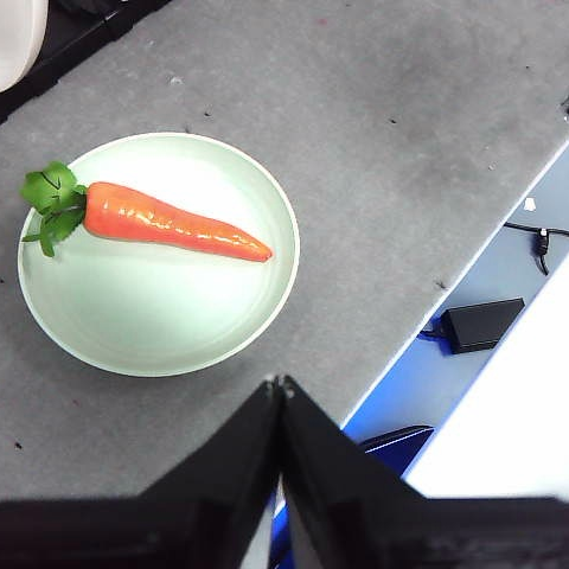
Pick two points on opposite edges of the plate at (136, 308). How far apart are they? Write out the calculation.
Real span ≈ 19.4 cm
Opposite edges: (92, 364), (233, 148)
Apparent span = √((233 - 92)² + (364 - 148)²) = 258 px
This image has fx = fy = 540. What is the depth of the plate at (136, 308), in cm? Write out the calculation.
Depth = focal length × real span / apparent span = 540 × 19.4 / 258 = 40.6 cm
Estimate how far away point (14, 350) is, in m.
0.378
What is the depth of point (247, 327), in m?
0.383
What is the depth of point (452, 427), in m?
0.354
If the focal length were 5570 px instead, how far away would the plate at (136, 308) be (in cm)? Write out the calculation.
Depth = focal length × real span / apparent span = 5570 × 19.4 / 258 = 418.8 cm
